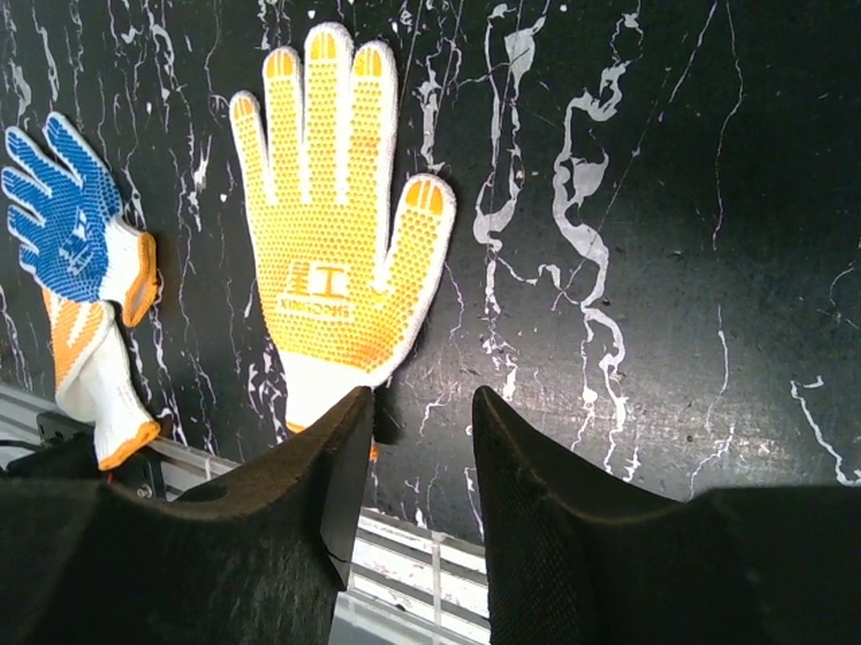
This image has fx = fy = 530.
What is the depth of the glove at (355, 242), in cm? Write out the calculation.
Physical size ≈ 18.7 cm
Edges: (320, 26), (379, 383)
Apparent size = √((379 − 320)² + (383 − 26)²) = 362 px
Distance from the camera = focal length × physical size ÷ apparent size = 530 × 18.7 ÷ 362 = 27.4 cm
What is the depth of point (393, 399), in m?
0.306
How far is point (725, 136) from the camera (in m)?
0.195
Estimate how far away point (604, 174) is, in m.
0.220
